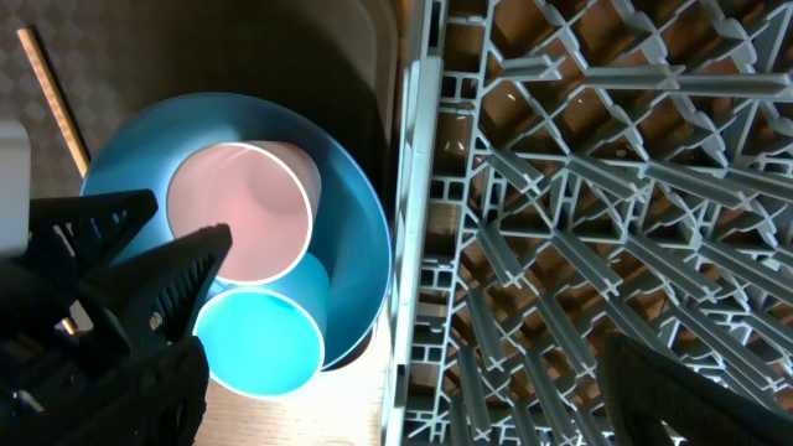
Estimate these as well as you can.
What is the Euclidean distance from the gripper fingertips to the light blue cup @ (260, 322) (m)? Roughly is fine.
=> About 0.19 meters
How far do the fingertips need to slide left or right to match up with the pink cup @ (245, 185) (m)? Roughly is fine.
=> 0.10 meters left
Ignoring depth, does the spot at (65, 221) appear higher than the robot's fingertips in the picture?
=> Yes
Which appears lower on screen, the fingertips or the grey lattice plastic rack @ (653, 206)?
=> The fingertips
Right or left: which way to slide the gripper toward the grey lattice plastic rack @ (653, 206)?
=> Right
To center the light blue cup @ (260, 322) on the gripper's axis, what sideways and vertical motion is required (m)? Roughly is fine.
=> 0.09 meters left / 0.09 meters down
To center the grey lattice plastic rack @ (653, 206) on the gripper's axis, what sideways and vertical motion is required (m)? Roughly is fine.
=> 0.18 meters right / 0.04 meters down
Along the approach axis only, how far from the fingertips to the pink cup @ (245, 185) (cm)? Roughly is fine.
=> About 18 centimeters
